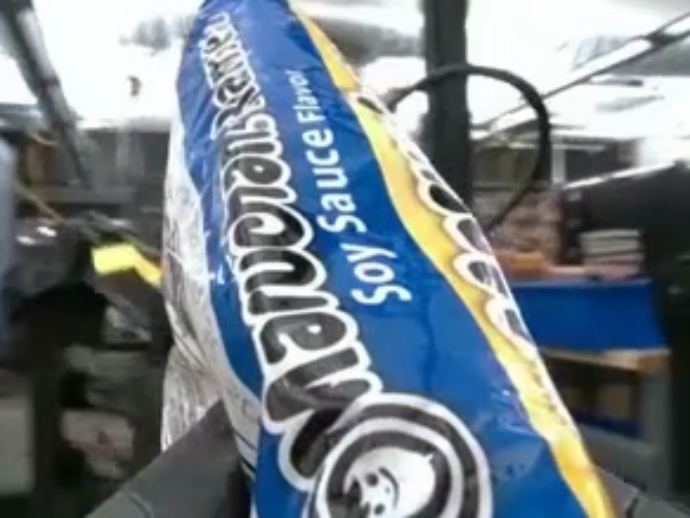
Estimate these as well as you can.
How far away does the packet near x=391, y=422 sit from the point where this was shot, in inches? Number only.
2.6
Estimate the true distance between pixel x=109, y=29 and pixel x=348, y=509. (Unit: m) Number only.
4.522
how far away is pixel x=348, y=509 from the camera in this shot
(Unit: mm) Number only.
61
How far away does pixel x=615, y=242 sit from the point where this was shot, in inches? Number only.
117.3
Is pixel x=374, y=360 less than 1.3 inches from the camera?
no
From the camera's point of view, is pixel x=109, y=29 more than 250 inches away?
no
